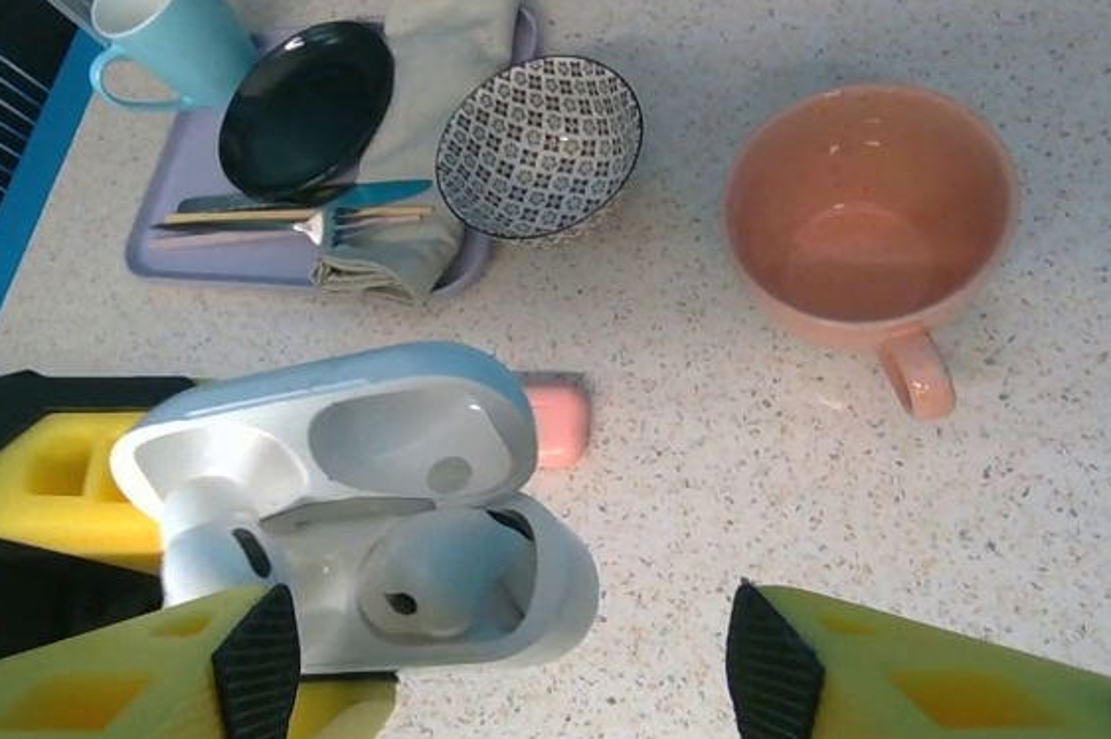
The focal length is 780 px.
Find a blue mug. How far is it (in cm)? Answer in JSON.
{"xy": [163, 24], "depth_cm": 52.9}
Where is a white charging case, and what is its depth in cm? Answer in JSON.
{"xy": [366, 510], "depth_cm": 11.1}
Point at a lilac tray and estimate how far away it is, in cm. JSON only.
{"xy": [220, 261], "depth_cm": 55.9}
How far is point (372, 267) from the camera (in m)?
0.454
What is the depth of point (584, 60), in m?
0.428
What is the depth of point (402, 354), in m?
0.099
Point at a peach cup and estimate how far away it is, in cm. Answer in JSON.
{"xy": [874, 232], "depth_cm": 38.9}
